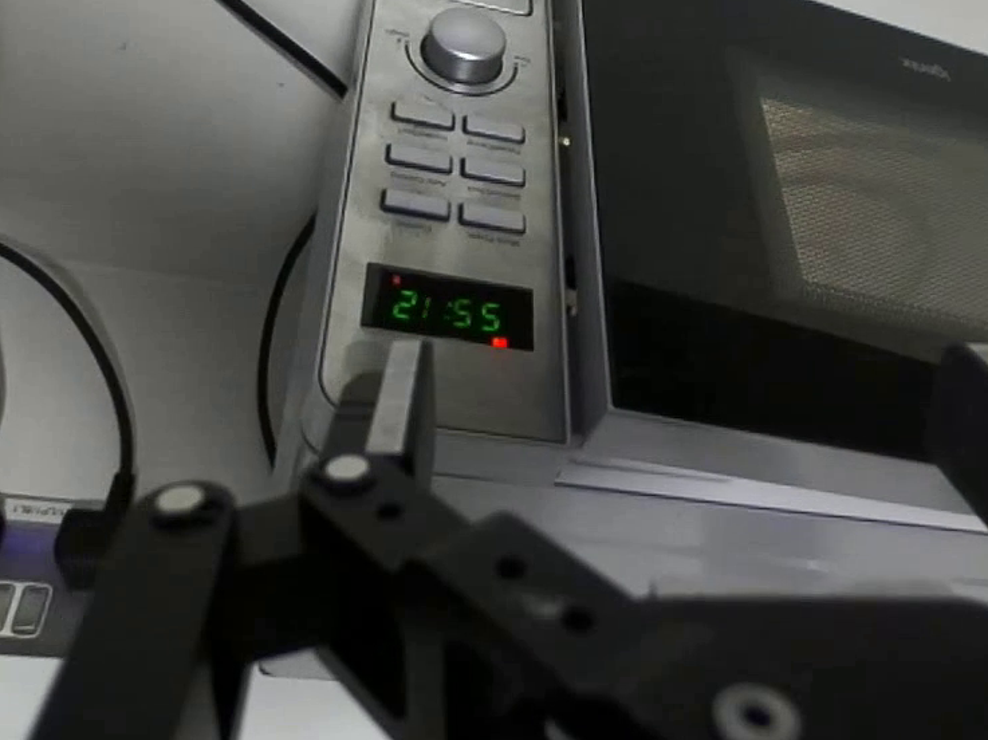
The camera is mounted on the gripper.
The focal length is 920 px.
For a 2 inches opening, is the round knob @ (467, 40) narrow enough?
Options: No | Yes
Yes

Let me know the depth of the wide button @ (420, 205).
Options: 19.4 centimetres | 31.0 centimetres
31.0 centimetres

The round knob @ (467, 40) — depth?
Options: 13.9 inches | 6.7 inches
13.9 inches

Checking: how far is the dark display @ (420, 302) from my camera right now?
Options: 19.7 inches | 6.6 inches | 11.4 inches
11.4 inches

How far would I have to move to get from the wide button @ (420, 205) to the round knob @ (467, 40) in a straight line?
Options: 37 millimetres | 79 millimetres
79 millimetres

